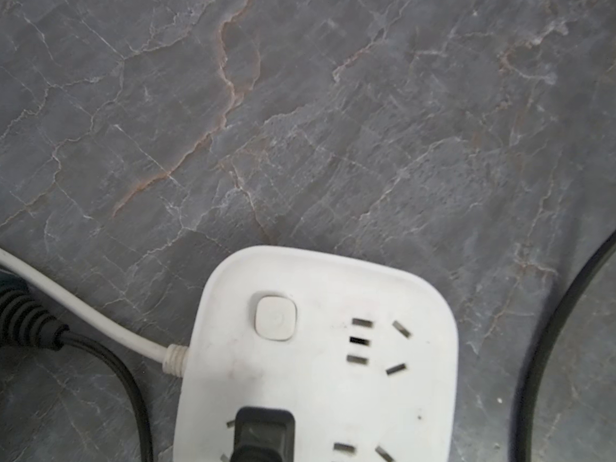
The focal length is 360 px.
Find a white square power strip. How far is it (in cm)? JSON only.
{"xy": [326, 335], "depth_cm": 13.1}
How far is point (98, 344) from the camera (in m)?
0.155
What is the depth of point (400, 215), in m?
0.165
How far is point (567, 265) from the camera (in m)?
0.160
